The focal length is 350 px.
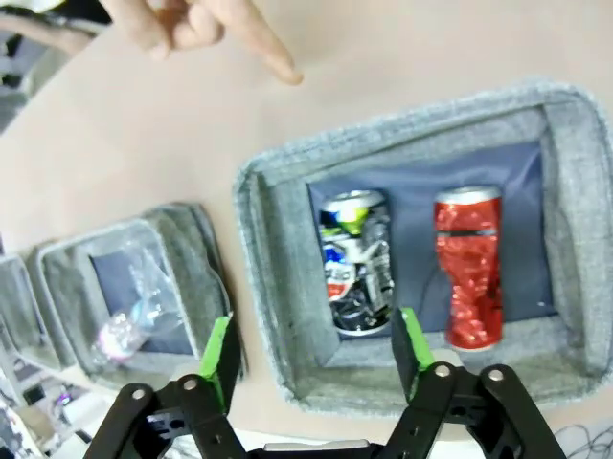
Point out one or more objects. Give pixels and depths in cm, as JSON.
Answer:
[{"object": "crushed dark-blue can", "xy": [353, 265], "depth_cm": 27.6}, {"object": "crushed red can", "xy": [468, 271], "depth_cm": 24.5}]

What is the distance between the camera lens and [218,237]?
375mm

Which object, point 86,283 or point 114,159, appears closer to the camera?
point 114,159

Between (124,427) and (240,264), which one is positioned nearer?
(124,427)

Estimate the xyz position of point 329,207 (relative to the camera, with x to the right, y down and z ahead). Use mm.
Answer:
(19, -25, 280)

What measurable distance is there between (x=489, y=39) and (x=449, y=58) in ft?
0.141

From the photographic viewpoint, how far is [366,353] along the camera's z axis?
326 mm

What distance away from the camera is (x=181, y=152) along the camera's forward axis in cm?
37.2

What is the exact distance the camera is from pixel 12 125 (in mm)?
533

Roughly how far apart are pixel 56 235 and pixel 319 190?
0.498 metres

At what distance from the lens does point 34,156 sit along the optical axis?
504 millimetres

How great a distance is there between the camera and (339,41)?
0.933 feet

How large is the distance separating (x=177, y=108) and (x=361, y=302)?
0.288 meters

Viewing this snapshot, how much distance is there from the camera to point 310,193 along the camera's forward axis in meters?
0.317

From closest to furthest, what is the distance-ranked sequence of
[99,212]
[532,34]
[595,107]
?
[595,107] < [532,34] < [99,212]

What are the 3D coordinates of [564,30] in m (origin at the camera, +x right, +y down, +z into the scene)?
(0.229, -0.183, 0.204)

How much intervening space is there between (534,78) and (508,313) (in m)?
0.207

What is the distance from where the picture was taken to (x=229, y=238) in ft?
1.214
